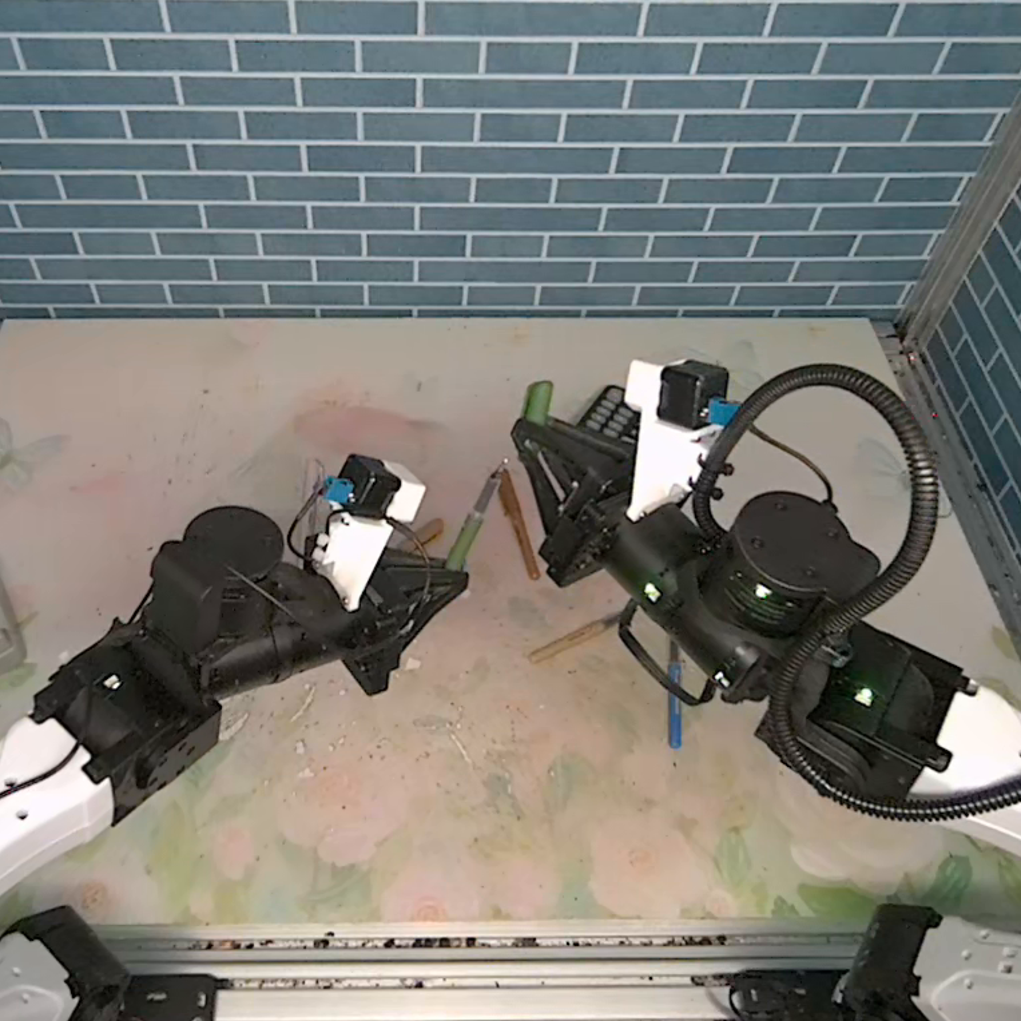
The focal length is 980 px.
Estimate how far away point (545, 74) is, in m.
0.999
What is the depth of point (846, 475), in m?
1.107
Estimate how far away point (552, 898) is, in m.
0.819
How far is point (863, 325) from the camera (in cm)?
126.0
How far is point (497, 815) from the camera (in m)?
0.860
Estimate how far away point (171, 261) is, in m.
1.194
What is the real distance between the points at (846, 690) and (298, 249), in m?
0.835
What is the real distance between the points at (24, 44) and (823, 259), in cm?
93.1
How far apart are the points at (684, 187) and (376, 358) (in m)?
0.415
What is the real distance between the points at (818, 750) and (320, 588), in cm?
30.2
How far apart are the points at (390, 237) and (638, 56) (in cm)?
34.5
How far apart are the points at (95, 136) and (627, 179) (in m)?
0.584
